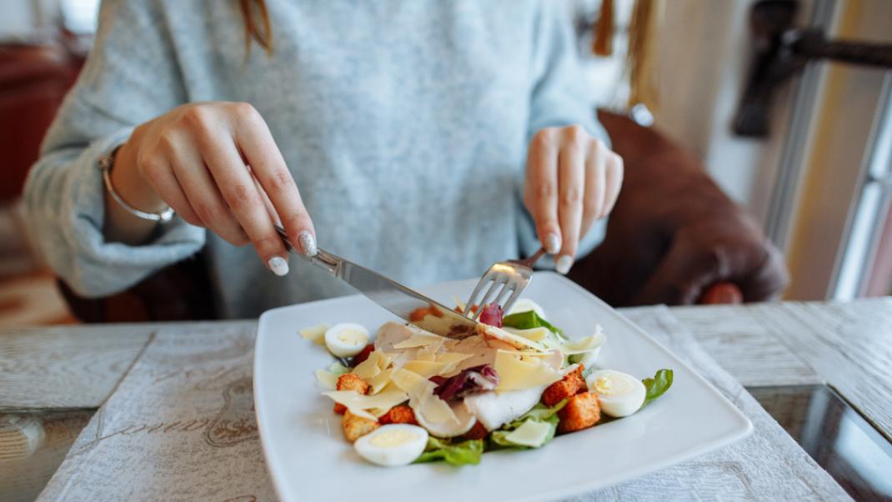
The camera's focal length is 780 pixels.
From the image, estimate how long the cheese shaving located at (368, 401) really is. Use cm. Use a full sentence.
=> In the real world, the longest dimension of the cheese shaving located at (368, 401) is about 4.4cm.
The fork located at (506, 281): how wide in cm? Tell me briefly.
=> The fork located at (506, 281) measures 2.8cm across.
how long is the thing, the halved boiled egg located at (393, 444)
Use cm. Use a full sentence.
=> At full length, the halved boiled egg located at (393, 444) measures close to 3.4cm.
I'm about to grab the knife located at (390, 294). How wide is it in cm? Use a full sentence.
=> The real width of the knife located at (390, 294) is roughly 1.7cm.
